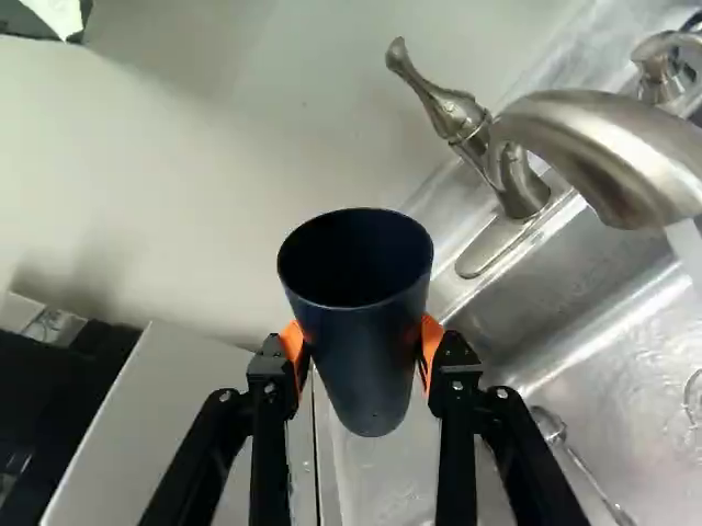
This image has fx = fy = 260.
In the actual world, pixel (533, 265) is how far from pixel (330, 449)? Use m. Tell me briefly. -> Roughly 0.414 m.
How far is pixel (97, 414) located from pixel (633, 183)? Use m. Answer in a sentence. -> It's about 0.488 m.
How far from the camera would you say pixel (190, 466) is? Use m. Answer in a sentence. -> The camera is 0.090 m from pixel (190, 466).
